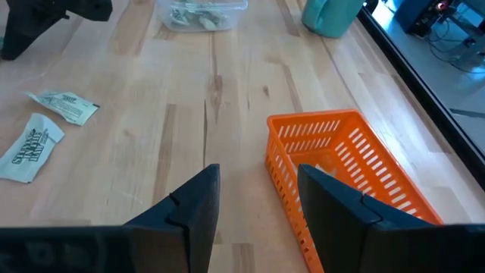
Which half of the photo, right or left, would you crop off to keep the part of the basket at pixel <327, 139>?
left
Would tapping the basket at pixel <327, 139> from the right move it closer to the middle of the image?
yes
